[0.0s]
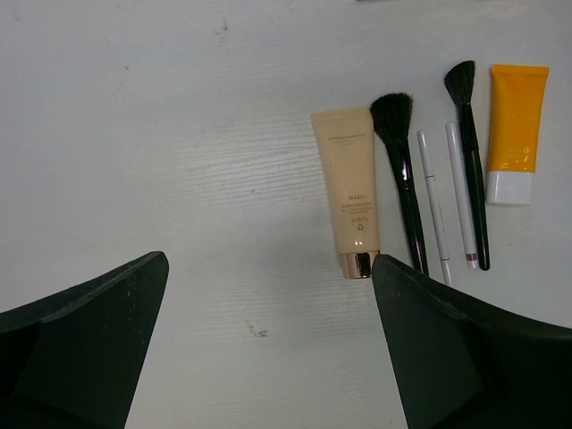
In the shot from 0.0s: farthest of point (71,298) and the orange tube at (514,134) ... orange tube at (514,134)
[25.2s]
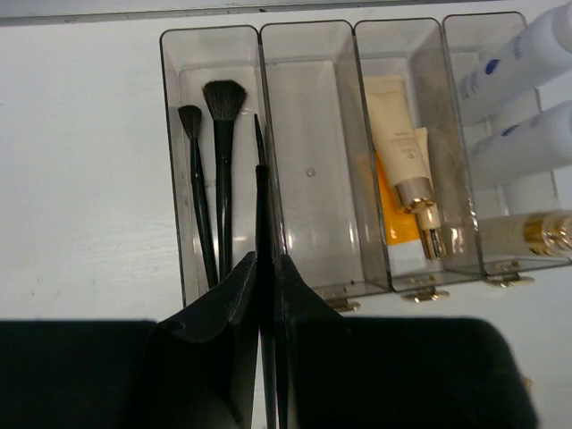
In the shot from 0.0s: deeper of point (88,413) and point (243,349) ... point (243,349)
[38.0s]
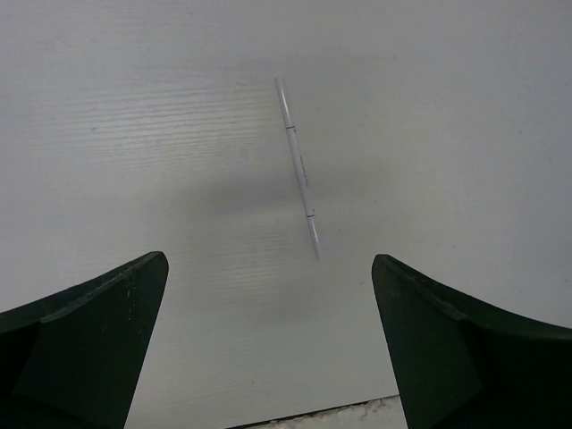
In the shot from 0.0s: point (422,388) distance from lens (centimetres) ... 9.8
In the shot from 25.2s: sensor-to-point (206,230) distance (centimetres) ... 31.1
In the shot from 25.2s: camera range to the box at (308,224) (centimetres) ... 33.0
